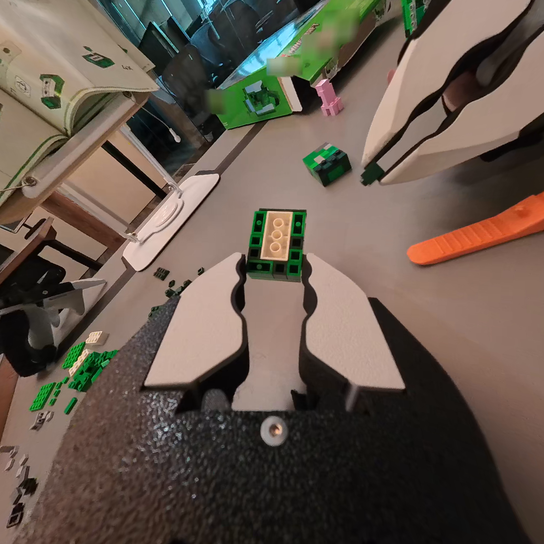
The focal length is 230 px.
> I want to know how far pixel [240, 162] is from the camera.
410 millimeters
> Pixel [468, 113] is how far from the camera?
103 millimeters
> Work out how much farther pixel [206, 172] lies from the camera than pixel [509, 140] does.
382 millimeters
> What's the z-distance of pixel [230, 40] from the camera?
2849 millimeters
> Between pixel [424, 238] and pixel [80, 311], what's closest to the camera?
Pixel [424, 238]
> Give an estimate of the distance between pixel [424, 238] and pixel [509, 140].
61 millimeters
